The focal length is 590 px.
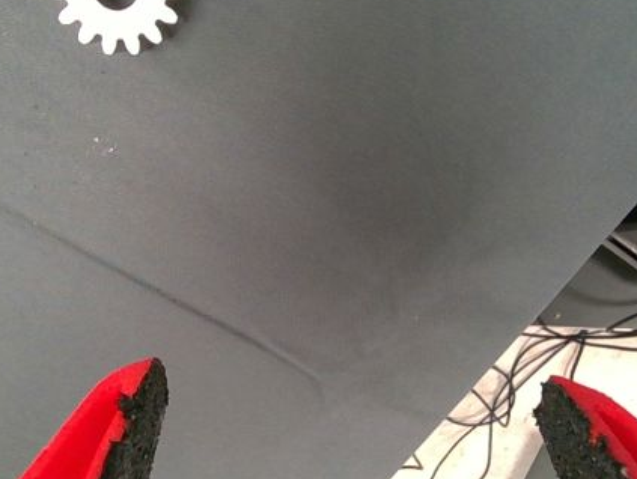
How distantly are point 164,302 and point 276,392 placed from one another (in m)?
0.066

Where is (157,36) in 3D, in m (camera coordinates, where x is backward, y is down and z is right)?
(-0.186, -0.065, -0.052)

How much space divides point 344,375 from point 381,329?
2.8 centimetres

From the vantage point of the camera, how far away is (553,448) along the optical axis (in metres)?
0.096

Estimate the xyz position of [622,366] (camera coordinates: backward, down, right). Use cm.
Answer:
(-137.1, 29.6, 70.7)

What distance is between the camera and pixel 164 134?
221 millimetres

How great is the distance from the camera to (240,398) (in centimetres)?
26.4

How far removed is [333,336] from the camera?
258 mm

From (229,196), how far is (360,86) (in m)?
0.066

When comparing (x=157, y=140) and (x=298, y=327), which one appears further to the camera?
(x=298, y=327)

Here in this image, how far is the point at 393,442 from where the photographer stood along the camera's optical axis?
0.282 m

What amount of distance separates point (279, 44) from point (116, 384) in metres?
0.160

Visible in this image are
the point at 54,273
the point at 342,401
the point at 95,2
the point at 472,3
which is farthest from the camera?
the point at 342,401

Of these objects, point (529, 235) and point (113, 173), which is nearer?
point (113, 173)

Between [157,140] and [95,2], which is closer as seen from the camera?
[95,2]

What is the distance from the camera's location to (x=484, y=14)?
0.217 metres

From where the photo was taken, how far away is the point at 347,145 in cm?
22.9

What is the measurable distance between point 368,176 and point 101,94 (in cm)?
10.6

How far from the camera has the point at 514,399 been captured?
4.499 feet

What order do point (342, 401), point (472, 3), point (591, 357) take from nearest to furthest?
1. point (472, 3)
2. point (342, 401)
3. point (591, 357)

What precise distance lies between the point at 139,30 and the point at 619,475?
17.5 centimetres

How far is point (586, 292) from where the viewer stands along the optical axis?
90.8 centimetres

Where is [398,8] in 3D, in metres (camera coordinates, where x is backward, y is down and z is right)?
(-0.214, -0.084, 0.029)
